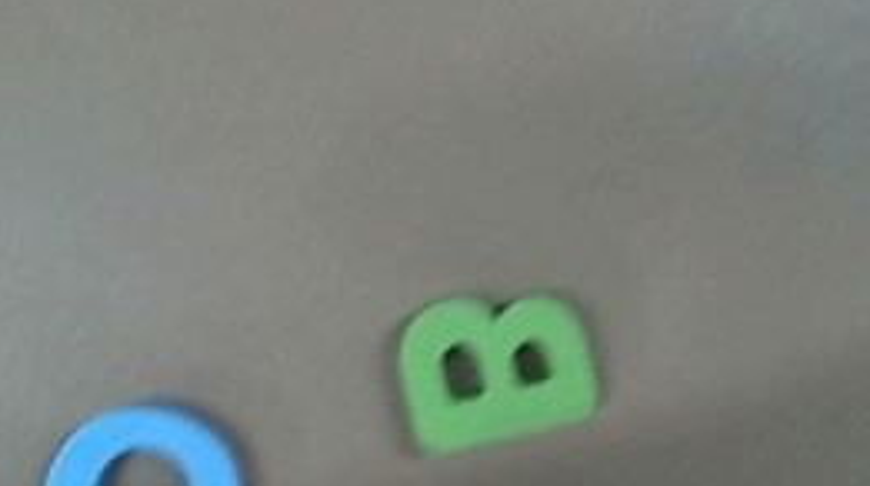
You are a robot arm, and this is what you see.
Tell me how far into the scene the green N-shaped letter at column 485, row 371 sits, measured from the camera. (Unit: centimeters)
22.1 cm
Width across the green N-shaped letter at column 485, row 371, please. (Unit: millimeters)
32 mm
